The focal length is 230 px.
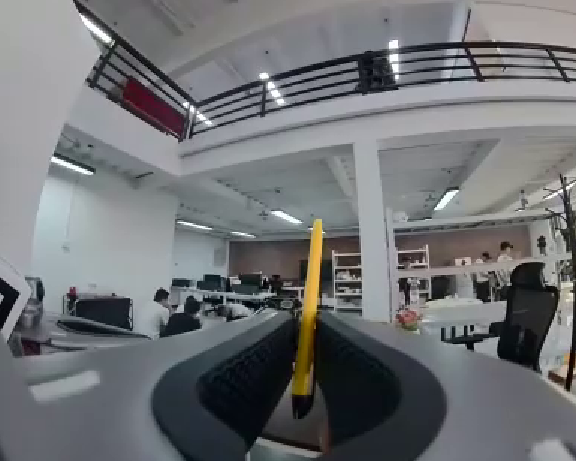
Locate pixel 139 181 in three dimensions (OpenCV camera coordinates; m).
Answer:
(-2.412, -0.739, 3.274)

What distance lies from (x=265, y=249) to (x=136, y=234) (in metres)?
3.594

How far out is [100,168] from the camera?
277.6 cm

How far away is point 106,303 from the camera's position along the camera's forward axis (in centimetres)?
242.5

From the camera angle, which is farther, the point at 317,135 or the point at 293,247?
the point at 293,247

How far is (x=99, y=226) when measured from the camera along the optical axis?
2.803m

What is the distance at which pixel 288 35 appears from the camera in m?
3.864

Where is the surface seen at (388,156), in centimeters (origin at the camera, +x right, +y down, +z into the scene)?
(124.8, -91.5, 253.6)

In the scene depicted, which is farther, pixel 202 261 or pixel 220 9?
pixel 202 261

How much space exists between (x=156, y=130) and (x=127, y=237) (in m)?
1.808

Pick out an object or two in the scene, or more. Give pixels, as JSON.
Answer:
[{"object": "slim yellow utility knife", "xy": [307, 295]}]

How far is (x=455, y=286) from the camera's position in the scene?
16.125 feet

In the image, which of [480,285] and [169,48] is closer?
[169,48]

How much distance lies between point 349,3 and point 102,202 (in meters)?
4.571

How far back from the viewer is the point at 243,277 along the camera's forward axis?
5.392 m

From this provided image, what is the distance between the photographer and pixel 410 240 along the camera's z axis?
541.7 cm

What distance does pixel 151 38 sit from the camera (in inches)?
135.41

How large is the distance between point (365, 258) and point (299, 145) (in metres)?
1.188
